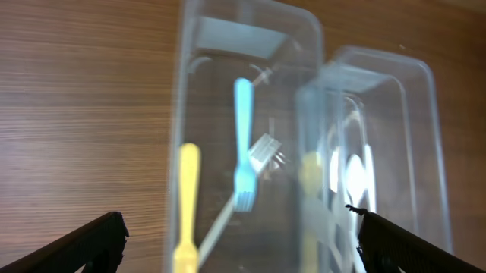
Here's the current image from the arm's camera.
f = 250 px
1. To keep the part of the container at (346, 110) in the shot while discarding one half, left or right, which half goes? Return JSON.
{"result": "left"}
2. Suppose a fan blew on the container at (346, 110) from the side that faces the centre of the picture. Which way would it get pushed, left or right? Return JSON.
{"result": "right"}
